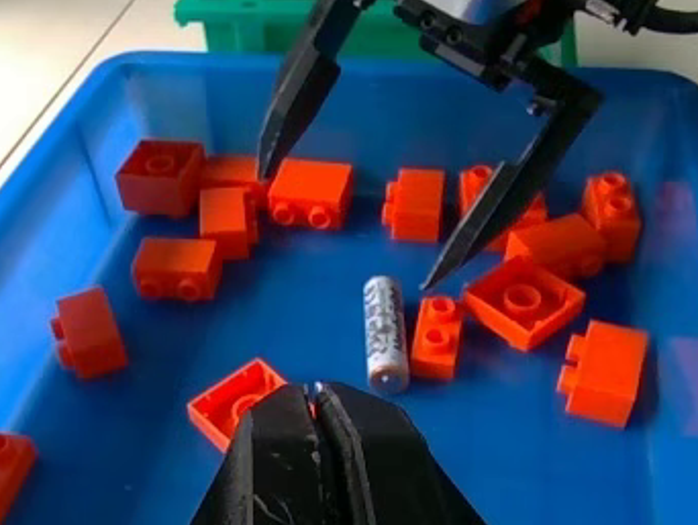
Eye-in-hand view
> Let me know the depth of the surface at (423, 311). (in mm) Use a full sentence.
The distance from the camera to the surface at (423, 311) is 279 millimetres.
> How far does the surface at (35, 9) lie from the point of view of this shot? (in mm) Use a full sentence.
From the viewpoint of this photo, the surface at (35, 9) is 537 millimetres away.
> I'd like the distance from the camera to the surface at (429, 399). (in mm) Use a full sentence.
The distance from the camera to the surface at (429, 399) is 262 millimetres.
